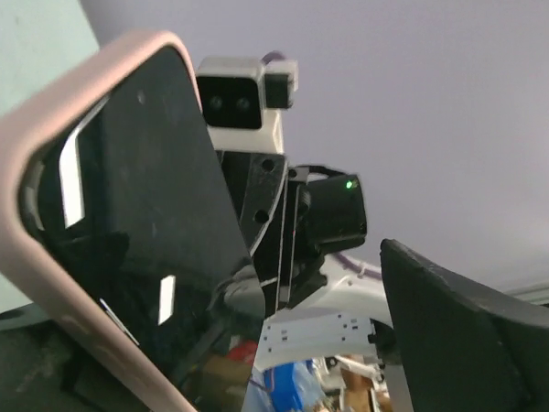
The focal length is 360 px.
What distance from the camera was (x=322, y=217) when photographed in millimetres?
301

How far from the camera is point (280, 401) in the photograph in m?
1.041

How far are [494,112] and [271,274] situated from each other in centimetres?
67.6

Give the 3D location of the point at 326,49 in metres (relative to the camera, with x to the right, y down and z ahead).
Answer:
(0.098, -0.296, 0.671)

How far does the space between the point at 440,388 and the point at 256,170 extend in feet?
0.513

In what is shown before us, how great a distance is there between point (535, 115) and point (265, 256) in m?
0.725

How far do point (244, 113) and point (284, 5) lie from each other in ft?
1.679

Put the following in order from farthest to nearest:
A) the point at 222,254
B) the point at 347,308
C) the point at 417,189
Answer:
the point at 417,189, the point at 347,308, the point at 222,254

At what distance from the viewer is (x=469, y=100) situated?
2.241 ft

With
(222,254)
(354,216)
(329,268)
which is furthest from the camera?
(329,268)

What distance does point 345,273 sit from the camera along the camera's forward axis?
392 millimetres

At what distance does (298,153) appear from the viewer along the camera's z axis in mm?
754

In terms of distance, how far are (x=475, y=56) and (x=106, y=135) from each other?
76.1 centimetres

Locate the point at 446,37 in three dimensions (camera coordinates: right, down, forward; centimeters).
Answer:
(31.9, -31.0, 64.6)

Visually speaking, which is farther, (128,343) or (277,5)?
(277,5)

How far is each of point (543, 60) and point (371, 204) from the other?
41.5 centimetres

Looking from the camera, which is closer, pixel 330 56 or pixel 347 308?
pixel 347 308

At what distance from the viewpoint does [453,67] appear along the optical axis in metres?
0.664

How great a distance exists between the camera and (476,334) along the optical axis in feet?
0.245

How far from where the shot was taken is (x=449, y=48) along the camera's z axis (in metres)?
0.652

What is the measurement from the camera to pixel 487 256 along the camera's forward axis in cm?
80.9

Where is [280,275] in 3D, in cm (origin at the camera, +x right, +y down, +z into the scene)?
(0.4, 4.6, 23.6)

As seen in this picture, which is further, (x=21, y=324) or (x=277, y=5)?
(x=277, y=5)
